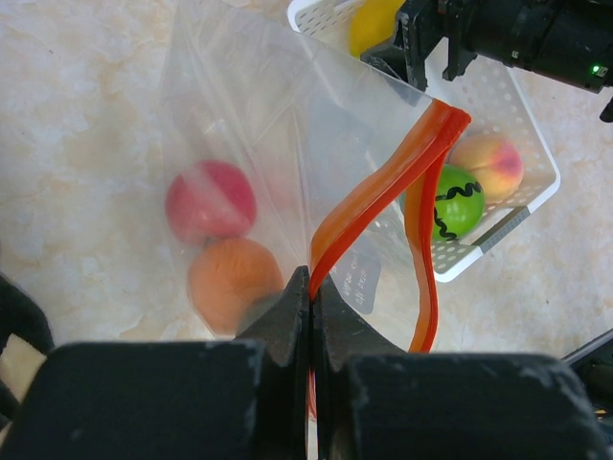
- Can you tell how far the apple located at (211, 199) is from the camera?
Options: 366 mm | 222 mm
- 366 mm
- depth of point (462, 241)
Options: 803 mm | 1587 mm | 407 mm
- 407 mm
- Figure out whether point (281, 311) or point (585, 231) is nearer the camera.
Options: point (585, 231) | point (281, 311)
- point (281, 311)
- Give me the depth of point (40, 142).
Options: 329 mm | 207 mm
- 329 mm
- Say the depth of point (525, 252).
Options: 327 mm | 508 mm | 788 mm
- 508 mm
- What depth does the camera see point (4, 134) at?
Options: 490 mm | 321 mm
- 321 mm
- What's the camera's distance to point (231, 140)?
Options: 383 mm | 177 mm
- 383 mm
